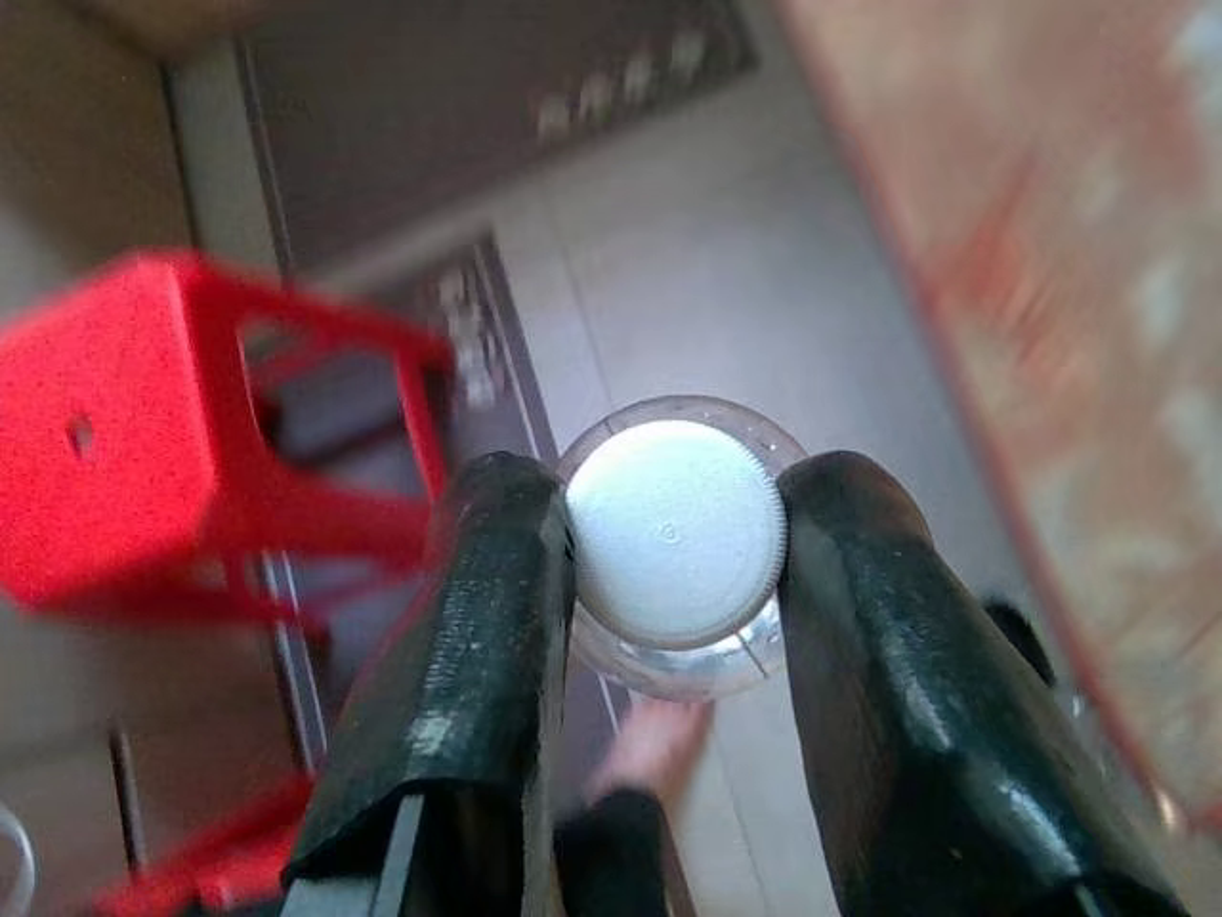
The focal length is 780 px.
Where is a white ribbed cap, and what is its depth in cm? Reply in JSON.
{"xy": [676, 511], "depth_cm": 9.6}
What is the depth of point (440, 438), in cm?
107.9
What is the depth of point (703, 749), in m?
0.886
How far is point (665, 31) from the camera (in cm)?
107.1
